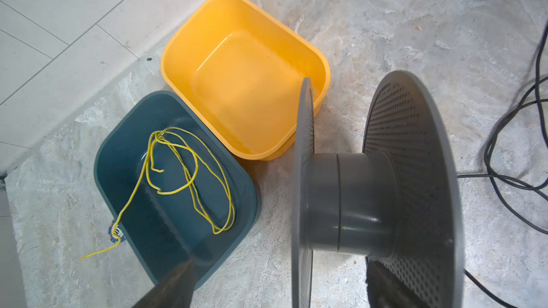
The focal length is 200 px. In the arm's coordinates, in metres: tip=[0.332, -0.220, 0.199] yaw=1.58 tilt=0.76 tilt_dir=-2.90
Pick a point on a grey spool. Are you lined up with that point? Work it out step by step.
Grey spool: at (350, 204)
Going straight down, the gripper lands at: (306, 234)
Gap right in the image: about 0.041 m
Gap up in the image: about 0.030 m
Image right, in the arm's axes = (cos(yaw), sin(yaw)) = (cos(1.58), sin(1.58)) = (-0.009, 1.000)
Image up, in the arm's axes = (-sin(yaw), cos(yaw)) = (-1.000, -0.009)
Move = gap right * image right + gap up * image up = 0.041 * (-0.009, 1.000) + 0.030 * (-1.000, -0.009) = (-0.030, 0.041) m
Goal = tip + move = (0.332, -0.220) + (-0.030, 0.041) = (0.302, -0.179) m
Distance to move = sqrt((-0.030)^2 + 0.041^2) = 0.051 m
Lined up (within 0.02 m)? 0.051 >= 0.02, so no
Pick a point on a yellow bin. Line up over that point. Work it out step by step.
Yellow bin: at (175, 66)
Going straight down, the gripper lands at: (306, 234)
Gap right in the image: about -0.197 m
Gap up in the image: about 0.242 m
Image right, in the arm's axes = (cos(yaw), sin(yaw)) = (cos(1.58), sin(1.58)) = (-0.009, 1.000)
Image up, in the arm's axes = (-sin(yaw), cos(yaw)) = (-1.000, -0.009)
Move = gap right * image right + gap up * image up = -0.197 * (-0.009, 1.000) + 0.242 * (-1.000, -0.009) = (-0.240, -0.199) m
Goal = tip + move = (0.332, -0.220) + (-0.240, -0.199) = (0.092, -0.419) m
Distance to move = sqrt((-0.240)^2 + (-0.199)^2) = 0.312 m
Lined up to begin with (within 0.02 m)? 0.312 >= 0.02, so no
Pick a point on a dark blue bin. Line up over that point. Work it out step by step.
Dark blue bin: at (106, 164)
Going straight down, the gripper lands at: (306, 234)
Gap right in the image: about -0.290 m
Gap up in the image: about 0.096 m
Image right, in the arm's axes = (cos(yaw), sin(yaw)) = (cos(1.58), sin(1.58)) = (-0.009, 1.000)
Image up, in the arm's axes = (-sin(yaw), cos(yaw)) = (-1.000, -0.009)
Move = gap right * image right + gap up * image up = -0.290 * (-0.009, 1.000) + 0.096 * (-1.000, -0.009) = (-0.093, -0.291) m
Goal = tip + move = (0.332, -0.220) + (-0.093, -0.291) = (0.239, -0.511) m
Distance to move = sqrt((-0.093)^2 + (-0.291)^2) = 0.305 m
Lined up to begin with (within 0.02 m)? 0.305 >= 0.02, so no
